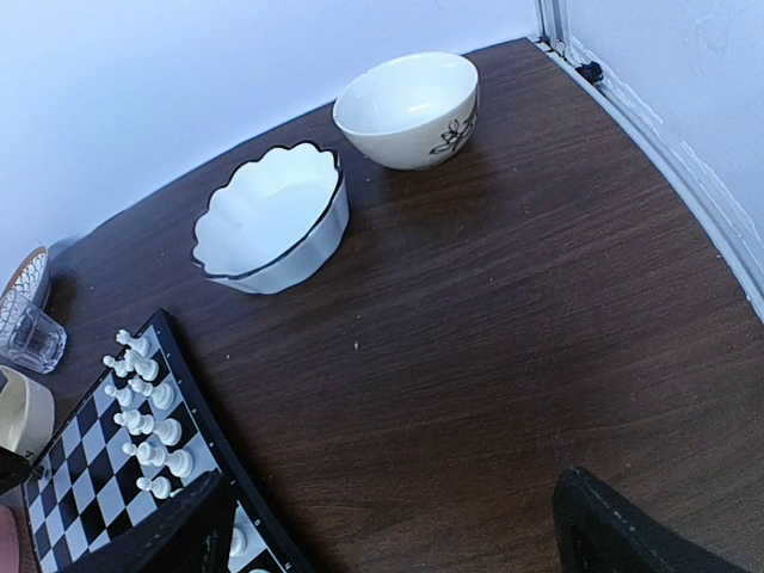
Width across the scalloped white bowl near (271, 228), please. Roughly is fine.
13 cm.
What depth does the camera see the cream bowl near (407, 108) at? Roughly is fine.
33 cm.
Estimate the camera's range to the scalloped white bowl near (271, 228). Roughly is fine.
34 cm.
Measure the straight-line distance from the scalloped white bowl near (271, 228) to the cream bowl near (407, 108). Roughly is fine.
16 cm.
